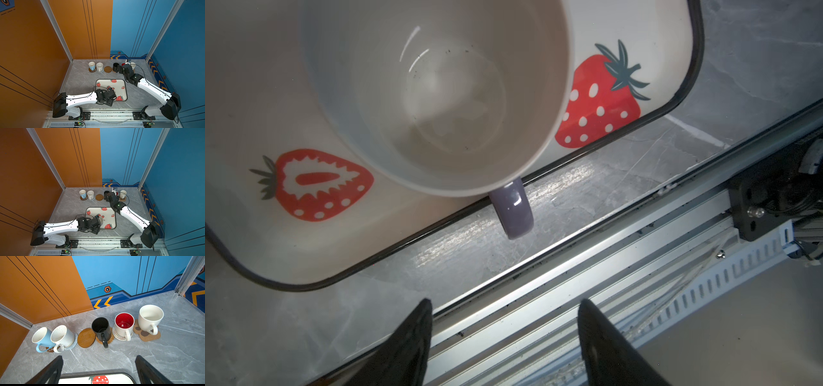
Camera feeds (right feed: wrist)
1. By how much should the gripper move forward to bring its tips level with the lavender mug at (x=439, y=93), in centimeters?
9.5 cm ahead.
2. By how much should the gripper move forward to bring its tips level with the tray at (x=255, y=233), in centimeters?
5.7 cm ahead.
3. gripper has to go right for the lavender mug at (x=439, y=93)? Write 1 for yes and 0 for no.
0
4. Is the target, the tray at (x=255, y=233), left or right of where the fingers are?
The tray at (x=255, y=233)? left.
